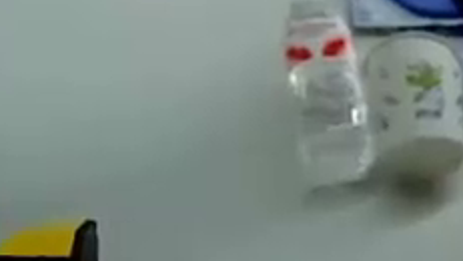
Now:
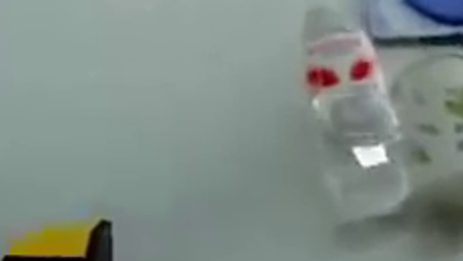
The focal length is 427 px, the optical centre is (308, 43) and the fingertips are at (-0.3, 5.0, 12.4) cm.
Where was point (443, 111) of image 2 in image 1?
[404, 84]
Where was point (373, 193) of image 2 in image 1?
[338, 157]
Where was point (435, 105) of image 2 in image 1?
[397, 79]
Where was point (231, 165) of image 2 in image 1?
[215, 139]
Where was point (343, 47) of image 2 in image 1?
[319, 29]
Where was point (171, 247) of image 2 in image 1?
[155, 213]
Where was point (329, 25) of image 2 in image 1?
[309, 12]
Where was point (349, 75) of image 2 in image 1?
[321, 52]
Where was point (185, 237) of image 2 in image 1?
[169, 204]
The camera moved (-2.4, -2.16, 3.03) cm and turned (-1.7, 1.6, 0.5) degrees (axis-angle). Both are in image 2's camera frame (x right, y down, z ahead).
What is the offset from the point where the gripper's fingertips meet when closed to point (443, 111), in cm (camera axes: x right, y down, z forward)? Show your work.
Same point in image 1: (404, 84)
Lens distortion: too large to triangulate
Depth by eye ≈ 23.4 cm
Right of the camera ≈ 7.8 cm
Down from the camera ≈ 3.9 cm
From the fingertips = (right, down, depth) - fingertips = (7.8, 3.9, 23.4) - (-0.3, 5.0, 12.4) = (8.1, -1.1, 11.0) cm
Would the fingertips close on that exact spot? no
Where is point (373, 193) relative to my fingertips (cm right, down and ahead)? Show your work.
Same point in image 1: (338, 157)
Lens distortion: too large to triangulate
Depth by eye ≈ 23.3 cm
Right of the camera ≈ 3.7 cm
Down from the camera ≈ 8.6 cm
From the fingertips = (right, down, depth) - fingertips = (3.7, 8.6, 23.3) - (-0.3, 5.0, 12.4) = (4.0, 3.6, 10.9) cm
Would the fingertips close on that exact spot? no
